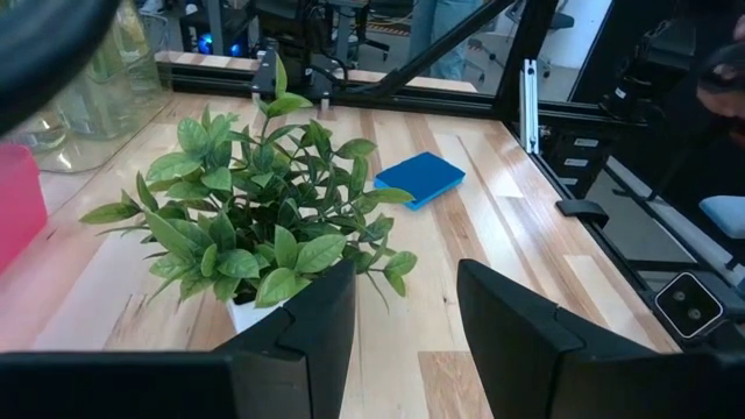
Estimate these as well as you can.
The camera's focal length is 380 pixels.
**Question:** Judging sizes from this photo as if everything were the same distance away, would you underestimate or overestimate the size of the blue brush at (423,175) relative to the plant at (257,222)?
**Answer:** Underestimate

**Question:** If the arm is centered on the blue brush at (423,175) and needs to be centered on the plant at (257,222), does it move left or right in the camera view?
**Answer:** Left

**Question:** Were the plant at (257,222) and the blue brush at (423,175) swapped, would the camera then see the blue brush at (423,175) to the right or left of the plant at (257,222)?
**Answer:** Left

